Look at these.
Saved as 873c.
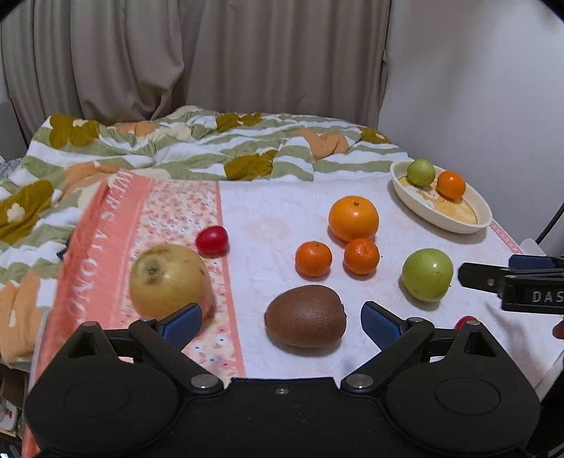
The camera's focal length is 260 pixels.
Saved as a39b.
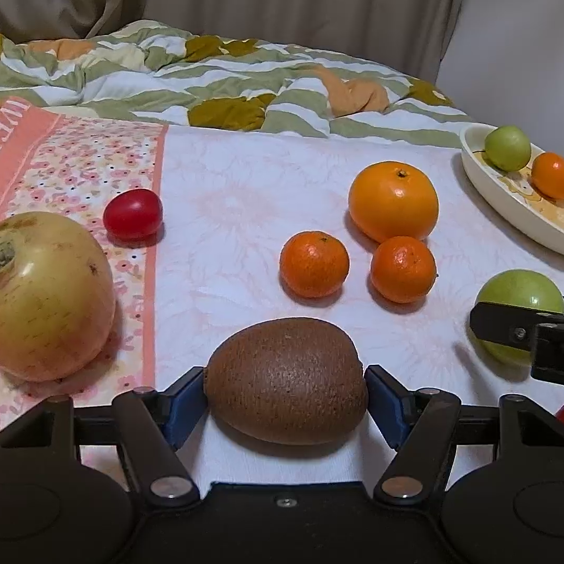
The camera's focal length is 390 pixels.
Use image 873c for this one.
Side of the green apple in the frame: right.
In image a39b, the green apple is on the right.
